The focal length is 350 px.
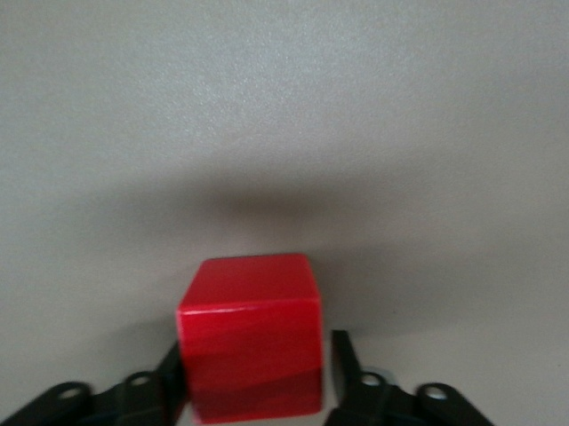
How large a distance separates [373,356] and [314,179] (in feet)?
0.32

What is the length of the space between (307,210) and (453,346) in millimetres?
107

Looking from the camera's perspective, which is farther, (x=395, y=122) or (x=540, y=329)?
(x=540, y=329)

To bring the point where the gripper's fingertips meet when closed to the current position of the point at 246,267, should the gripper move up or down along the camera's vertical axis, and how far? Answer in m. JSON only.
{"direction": "up", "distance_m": 0.041}

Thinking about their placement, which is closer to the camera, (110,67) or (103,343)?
(110,67)

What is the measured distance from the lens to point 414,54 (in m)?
0.15

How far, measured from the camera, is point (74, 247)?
155 millimetres

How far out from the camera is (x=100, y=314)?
163 millimetres

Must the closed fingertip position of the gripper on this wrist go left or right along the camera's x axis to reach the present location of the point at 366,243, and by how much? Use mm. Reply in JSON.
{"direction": "right", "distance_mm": 48}

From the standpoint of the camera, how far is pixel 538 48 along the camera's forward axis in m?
0.15

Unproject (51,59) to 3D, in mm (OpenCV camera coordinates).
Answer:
(-95, -64, 138)

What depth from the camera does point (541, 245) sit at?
16.9cm

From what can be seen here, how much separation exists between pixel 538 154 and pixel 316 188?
0.345ft

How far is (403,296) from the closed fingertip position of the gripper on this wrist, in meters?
0.07

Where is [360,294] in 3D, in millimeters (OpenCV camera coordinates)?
(36, 38, 169)

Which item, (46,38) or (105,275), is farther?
(105,275)

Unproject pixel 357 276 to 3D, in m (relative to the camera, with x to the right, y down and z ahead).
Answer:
(0.034, 0.029, 0.167)

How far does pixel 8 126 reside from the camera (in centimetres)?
14.2

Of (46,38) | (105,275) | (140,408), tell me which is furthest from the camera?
(105,275)

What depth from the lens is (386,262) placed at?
0.17 m

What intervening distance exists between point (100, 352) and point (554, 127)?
0.787ft

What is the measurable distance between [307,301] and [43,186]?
0.407 feet

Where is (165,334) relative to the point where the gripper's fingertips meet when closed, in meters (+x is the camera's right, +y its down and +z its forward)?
(-0.049, -0.005, 0.003)

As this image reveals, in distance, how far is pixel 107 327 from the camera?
0.539 ft

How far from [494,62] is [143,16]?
14.9cm

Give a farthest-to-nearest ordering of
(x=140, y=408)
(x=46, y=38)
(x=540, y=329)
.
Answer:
(x=540, y=329)
(x=46, y=38)
(x=140, y=408)

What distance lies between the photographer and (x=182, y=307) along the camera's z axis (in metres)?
0.12
